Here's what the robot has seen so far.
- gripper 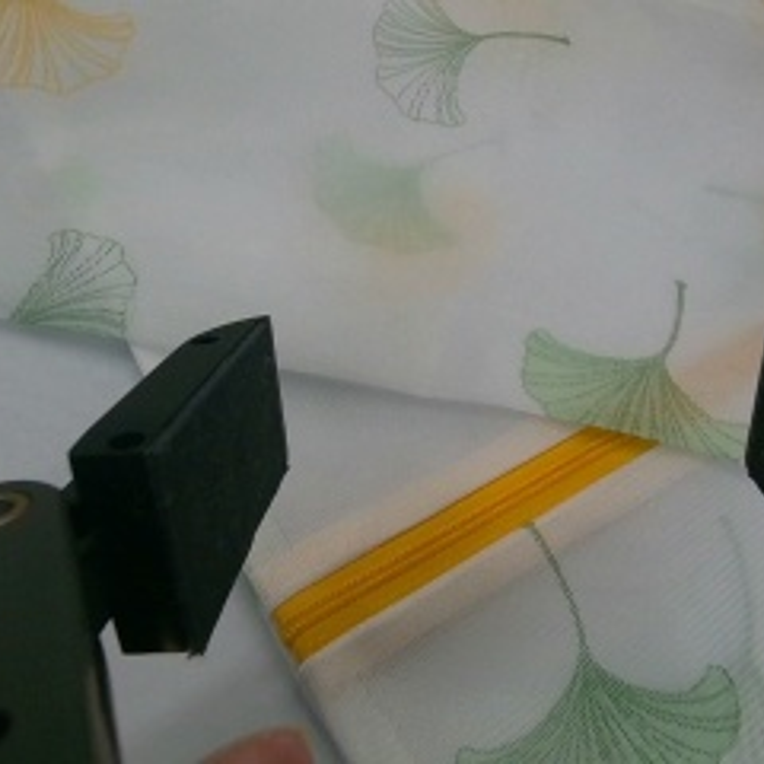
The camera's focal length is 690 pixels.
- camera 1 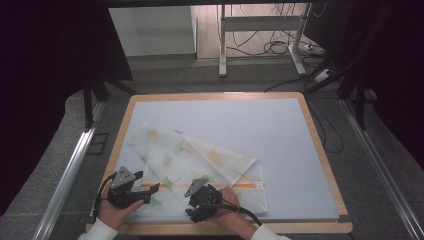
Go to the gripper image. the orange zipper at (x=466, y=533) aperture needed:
0.012 m.
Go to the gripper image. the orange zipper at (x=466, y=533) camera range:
0.144 m.
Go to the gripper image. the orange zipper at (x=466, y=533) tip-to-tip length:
0.083 m.
